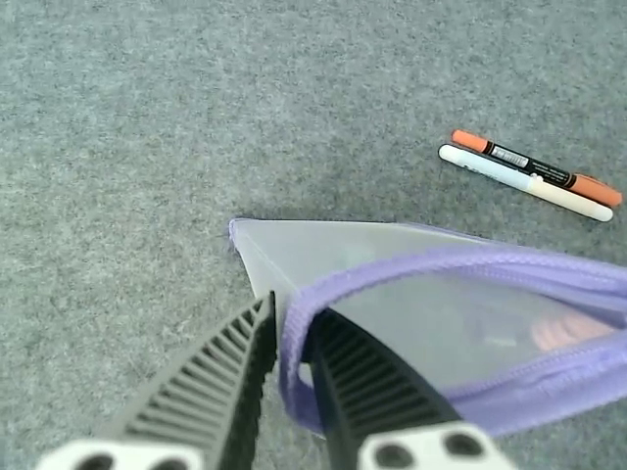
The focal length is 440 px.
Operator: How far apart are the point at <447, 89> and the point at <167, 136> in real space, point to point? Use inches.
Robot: about 8.7 in
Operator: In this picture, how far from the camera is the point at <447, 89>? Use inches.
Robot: about 14.0 in
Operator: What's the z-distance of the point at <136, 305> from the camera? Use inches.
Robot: about 11.2 in
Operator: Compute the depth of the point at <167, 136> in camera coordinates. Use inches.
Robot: about 12.4 in
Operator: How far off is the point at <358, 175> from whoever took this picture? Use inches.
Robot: about 12.9 in
